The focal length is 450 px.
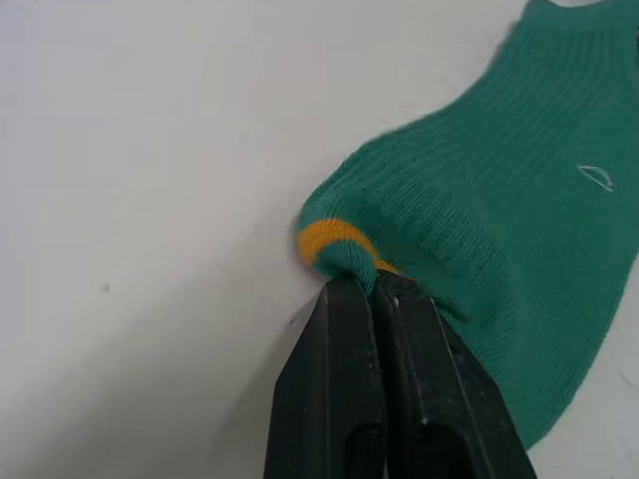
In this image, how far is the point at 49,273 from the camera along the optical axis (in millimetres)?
93

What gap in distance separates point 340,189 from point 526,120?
7.5 centimetres

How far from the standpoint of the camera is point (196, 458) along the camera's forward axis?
7.9 centimetres

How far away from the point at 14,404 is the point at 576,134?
6.39 inches

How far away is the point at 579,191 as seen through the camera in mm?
128

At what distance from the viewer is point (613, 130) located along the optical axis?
0.146 meters

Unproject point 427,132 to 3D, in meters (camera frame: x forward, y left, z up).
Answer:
(0.128, -0.031, 0.031)

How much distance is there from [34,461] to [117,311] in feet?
0.094

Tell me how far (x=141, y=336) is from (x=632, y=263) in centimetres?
12.5

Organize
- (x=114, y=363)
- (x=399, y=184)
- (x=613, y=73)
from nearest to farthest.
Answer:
1. (x=114, y=363)
2. (x=399, y=184)
3. (x=613, y=73)

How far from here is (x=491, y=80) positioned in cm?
15.2

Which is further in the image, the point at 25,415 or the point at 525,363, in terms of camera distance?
the point at 525,363

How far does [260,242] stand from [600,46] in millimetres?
156

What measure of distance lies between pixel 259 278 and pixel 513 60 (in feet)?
0.420

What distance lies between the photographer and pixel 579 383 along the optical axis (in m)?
0.099

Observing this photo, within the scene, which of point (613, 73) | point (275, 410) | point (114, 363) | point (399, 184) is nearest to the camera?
point (275, 410)

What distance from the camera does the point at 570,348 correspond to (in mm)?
102

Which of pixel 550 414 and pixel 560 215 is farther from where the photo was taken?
pixel 560 215

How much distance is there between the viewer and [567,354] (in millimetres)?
102

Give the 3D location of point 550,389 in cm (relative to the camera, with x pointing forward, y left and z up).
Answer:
(9.8, -5.1, -3.3)

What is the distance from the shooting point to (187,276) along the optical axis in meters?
0.097

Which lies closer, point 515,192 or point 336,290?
point 336,290

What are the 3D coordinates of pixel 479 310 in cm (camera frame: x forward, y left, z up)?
(10.0, -3.6, -1.6)
